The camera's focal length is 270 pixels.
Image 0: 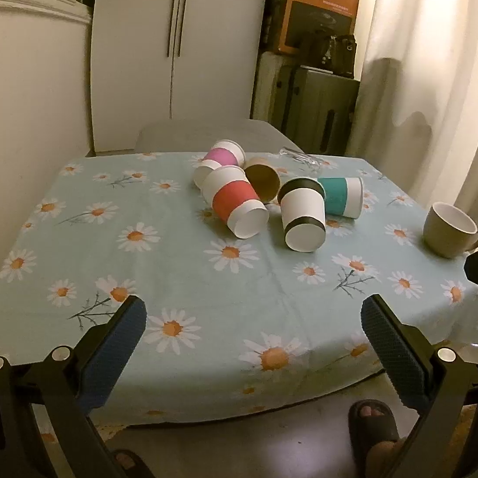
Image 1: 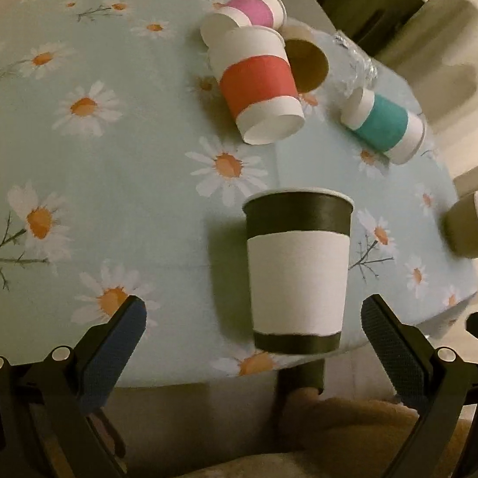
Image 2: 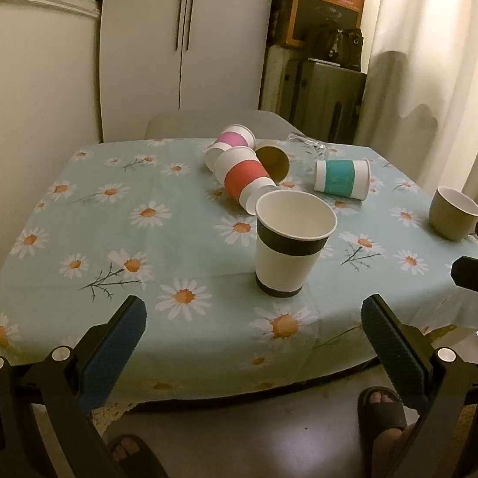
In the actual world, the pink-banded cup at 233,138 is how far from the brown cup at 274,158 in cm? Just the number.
8.5
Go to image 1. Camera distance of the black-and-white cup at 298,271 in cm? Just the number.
14.1
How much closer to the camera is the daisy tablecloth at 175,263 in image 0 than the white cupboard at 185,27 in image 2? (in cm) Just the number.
87.4
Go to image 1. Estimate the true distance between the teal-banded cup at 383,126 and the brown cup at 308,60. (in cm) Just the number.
11.0
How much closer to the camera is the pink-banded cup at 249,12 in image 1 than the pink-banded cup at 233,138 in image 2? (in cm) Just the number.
24.1
